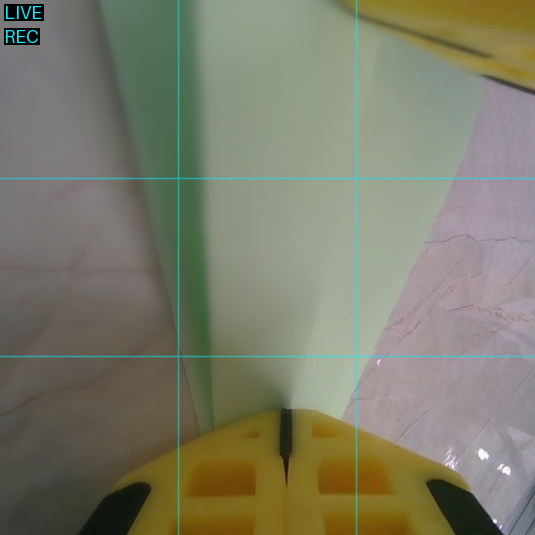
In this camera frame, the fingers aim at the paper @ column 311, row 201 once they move up.
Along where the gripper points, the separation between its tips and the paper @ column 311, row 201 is 18 millimetres.
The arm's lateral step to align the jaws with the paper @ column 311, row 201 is 5 millimetres to the right.
